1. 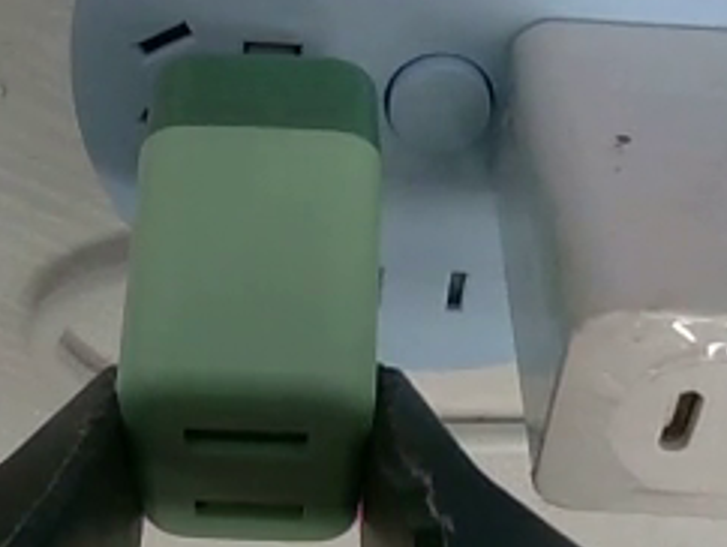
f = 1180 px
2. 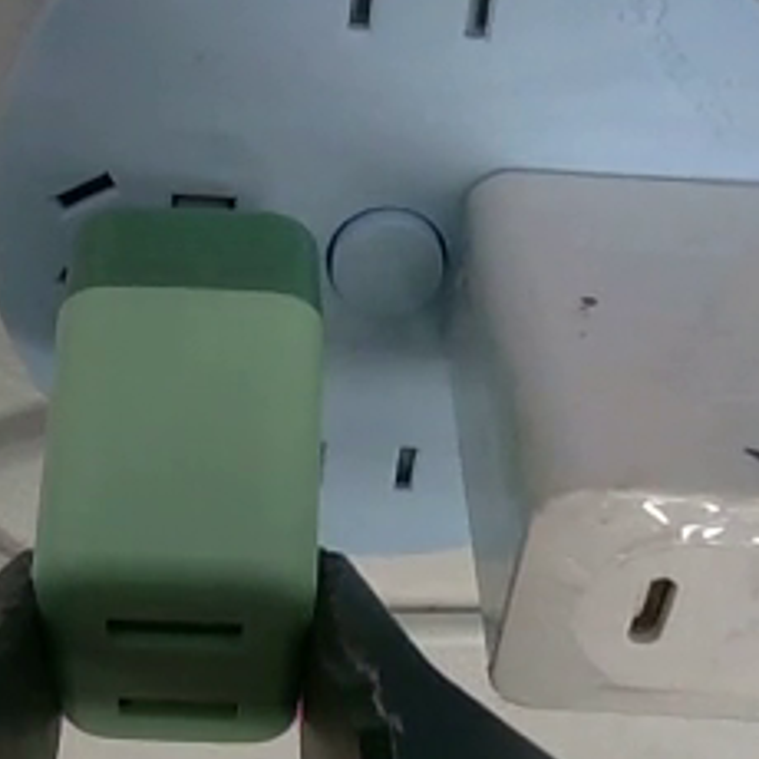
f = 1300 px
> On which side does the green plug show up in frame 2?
Left
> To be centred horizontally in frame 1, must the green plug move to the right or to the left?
Right
